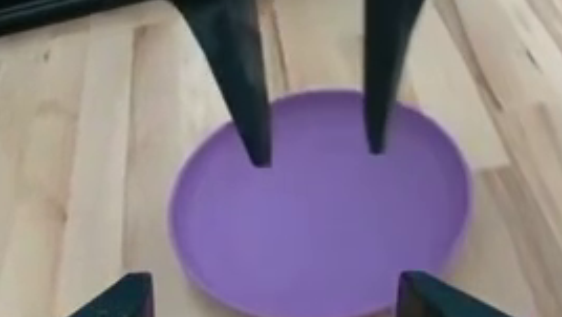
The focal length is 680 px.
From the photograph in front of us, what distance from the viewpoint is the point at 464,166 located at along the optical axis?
0.447 m

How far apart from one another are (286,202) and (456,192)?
11.3cm

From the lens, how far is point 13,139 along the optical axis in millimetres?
580

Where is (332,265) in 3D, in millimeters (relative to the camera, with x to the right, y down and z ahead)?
(32, 68, 434)

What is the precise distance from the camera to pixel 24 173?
54.7 centimetres

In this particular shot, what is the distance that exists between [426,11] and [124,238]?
1.064 ft

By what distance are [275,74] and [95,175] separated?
0.567ft

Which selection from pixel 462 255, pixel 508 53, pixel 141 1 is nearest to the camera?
pixel 462 255

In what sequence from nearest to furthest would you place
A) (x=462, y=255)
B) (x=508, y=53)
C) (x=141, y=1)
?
(x=462, y=255) < (x=508, y=53) < (x=141, y=1)

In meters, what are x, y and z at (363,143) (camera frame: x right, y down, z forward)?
(0.059, -0.010, 0.502)

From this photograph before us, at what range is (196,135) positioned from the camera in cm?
54.3

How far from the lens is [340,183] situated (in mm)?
480

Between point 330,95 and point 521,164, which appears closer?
point 521,164

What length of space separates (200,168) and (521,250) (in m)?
0.226

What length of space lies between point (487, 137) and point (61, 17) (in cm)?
44.6

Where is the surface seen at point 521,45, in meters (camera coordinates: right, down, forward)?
(0.187, -0.089, 0.555)

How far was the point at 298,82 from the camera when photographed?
0.569 meters

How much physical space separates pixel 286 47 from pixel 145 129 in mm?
145

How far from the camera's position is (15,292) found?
46.2 centimetres

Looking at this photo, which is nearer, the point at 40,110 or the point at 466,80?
the point at 466,80

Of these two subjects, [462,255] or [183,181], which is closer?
[462,255]

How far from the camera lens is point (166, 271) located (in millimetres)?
456

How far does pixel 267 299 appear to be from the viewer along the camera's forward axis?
42.0 centimetres
